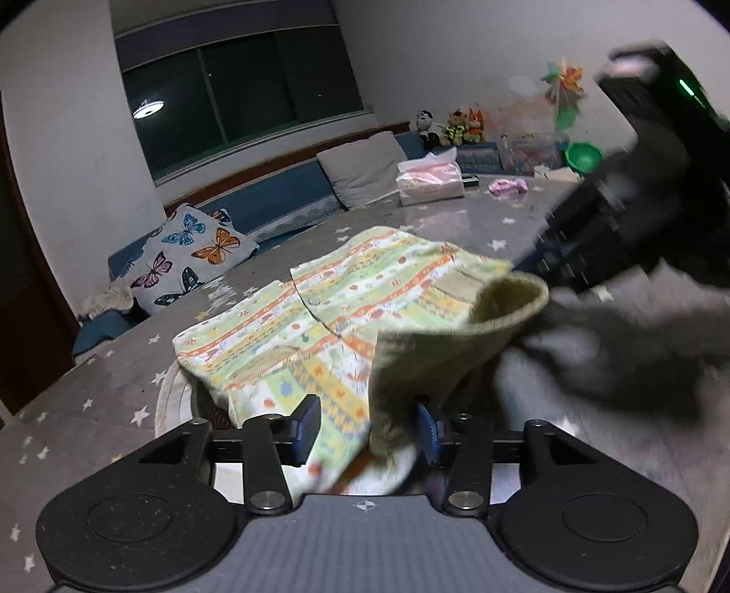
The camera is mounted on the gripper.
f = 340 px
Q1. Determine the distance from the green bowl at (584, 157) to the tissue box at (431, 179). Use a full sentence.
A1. Measured point to point, the green bowl at (584, 157) and the tissue box at (431, 179) are 1.59 meters apart.

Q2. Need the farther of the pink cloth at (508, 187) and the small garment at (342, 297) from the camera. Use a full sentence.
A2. Of the pink cloth at (508, 187) and the small garment at (342, 297), the camera is farther from the pink cloth.

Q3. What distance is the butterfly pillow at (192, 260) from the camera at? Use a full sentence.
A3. The camera is separated from the butterfly pillow at (192, 260) by 1.34 meters.

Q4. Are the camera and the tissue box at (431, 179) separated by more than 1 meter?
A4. No

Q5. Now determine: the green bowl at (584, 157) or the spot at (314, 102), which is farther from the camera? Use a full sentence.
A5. Between the green bowl at (584, 157) and the spot at (314, 102), the greater distance from the camera belongs to the spot at (314, 102).

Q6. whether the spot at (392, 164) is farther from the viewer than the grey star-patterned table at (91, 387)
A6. Yes

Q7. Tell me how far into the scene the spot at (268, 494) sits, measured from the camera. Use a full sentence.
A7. Seen from the camera, the spot at (268, 494) lies at a depth of 0.06 meters.

